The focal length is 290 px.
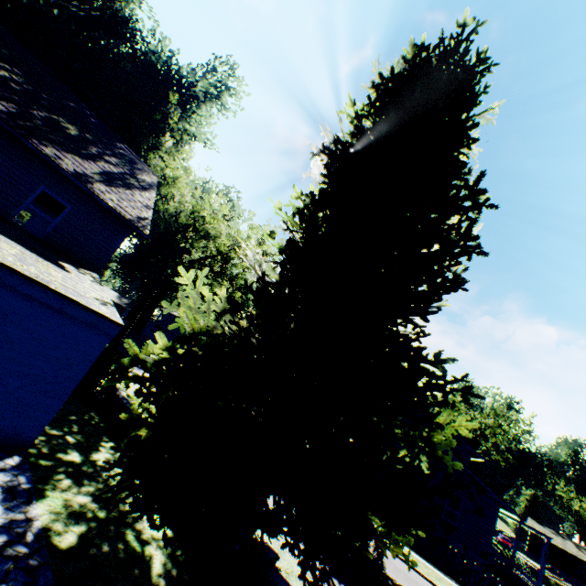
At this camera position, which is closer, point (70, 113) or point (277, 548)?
point (277, 548)

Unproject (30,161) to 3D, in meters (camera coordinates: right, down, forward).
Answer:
(-8.84, -4.43, 9.88)

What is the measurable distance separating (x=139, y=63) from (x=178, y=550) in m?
35.5

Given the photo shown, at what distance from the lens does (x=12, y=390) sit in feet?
21.7

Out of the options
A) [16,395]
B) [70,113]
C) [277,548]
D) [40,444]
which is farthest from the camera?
[70,113]

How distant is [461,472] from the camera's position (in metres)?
21.7

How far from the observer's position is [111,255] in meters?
12.0

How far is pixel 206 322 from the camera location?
22.1 feet

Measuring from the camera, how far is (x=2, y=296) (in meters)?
6.27

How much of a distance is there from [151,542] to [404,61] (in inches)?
486

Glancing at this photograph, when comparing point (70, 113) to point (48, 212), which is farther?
point (48, 212)

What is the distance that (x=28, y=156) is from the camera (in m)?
9.82

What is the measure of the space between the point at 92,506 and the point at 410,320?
7.91 metres

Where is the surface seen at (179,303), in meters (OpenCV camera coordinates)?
(-20.62, 1.92, 53.44)

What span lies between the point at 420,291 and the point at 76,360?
8708 mm

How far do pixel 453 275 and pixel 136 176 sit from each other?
1549 cm

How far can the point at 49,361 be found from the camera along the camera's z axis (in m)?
7.02

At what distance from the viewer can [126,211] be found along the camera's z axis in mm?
12289

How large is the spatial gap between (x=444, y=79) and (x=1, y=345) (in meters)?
11.4

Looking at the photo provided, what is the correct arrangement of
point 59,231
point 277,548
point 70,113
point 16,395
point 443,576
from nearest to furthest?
point 16,395 < point 277,548 < point 59,231 < point 70,113 < point 443,576

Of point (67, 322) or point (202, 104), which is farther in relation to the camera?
point (202, 104)

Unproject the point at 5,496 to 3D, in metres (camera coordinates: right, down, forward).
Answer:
(-5.21, 3.70, 5.32)

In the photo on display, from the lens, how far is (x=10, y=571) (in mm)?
4133
